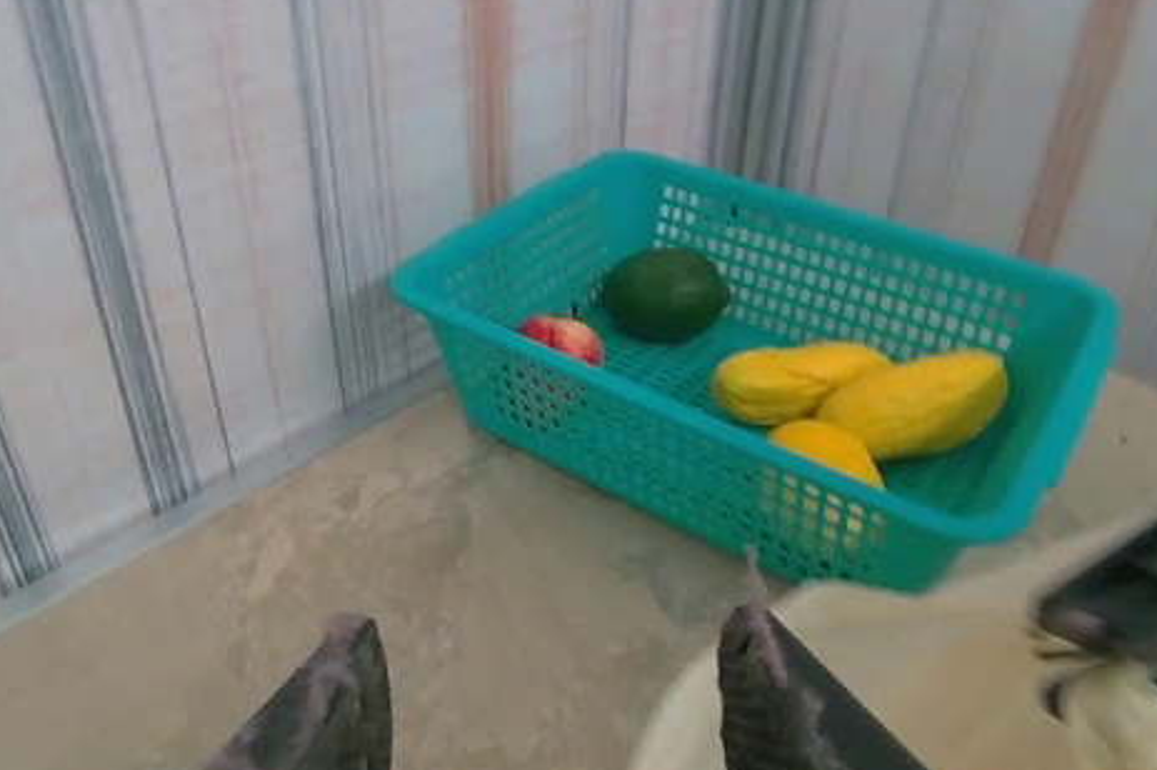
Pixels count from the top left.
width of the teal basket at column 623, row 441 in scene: 356 mm
